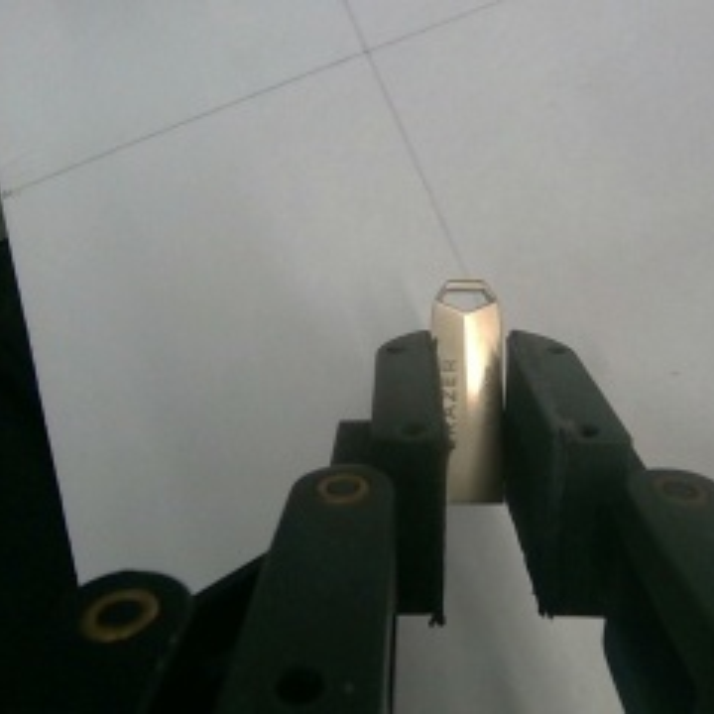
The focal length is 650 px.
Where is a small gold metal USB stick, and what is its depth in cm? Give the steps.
Pixel: (462, 310)
Edges: (467, 281), (467, 501)
Apparent size = 501 - 281 = 220 px
Physical size: about 3.2 cm
Distance from the camera = focal length * physical size / apparent size = 650 * 3.2 / 220 = 9.5 cm
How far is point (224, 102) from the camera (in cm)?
17.5
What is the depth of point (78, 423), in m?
0.155
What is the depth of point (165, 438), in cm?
15.2
